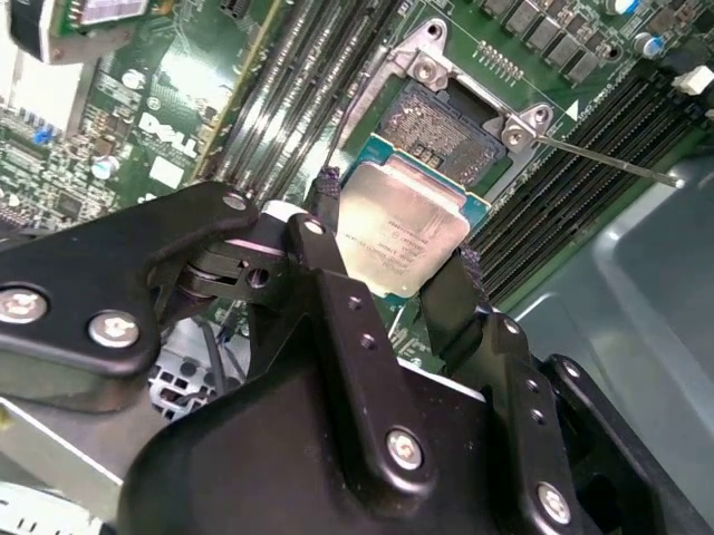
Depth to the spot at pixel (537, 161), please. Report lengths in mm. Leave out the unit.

193

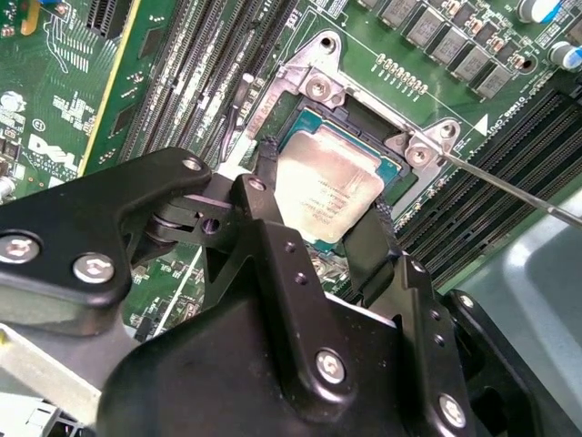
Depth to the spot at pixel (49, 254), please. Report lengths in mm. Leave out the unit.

59

